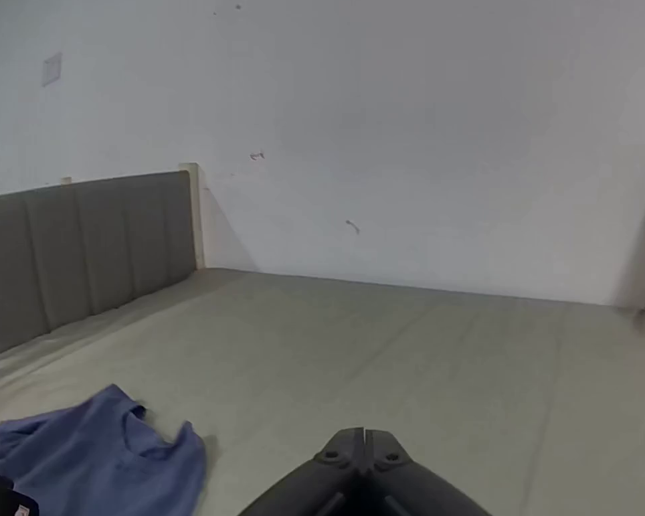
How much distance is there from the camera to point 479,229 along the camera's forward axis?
1.005 m

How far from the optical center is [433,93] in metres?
0.969

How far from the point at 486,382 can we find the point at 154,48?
1.595 m

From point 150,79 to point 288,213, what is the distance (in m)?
0.828

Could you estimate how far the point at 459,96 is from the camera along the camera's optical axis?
94.4cm

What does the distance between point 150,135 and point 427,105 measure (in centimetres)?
106.8

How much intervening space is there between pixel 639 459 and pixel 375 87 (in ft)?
3.496

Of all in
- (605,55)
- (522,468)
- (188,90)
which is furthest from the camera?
(188,90)

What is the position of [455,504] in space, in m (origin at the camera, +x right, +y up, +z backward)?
(0.027, -0.051, -0.065)

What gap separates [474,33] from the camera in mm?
881

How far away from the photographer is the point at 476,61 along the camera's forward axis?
0.900 metres

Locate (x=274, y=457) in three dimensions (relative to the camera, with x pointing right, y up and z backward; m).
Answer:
(-0.064, -0.248, -0.433)

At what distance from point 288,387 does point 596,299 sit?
2.976 feet

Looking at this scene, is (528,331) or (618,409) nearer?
(618,409)

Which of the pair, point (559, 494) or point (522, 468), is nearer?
point (559, 494)

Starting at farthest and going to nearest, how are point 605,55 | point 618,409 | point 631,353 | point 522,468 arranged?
point 605,55, point 631,353, point 618,409, point 522,468

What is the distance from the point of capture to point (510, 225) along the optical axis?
3.177 ft

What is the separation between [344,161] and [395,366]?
0.676 meters

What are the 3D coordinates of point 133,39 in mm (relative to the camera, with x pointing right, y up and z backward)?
(-821, 925, -1338)

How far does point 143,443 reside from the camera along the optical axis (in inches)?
16.77

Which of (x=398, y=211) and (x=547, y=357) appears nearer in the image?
(x=547, y=357)

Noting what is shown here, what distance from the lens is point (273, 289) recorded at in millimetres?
1093

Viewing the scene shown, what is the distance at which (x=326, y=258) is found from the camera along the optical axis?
1.211 m
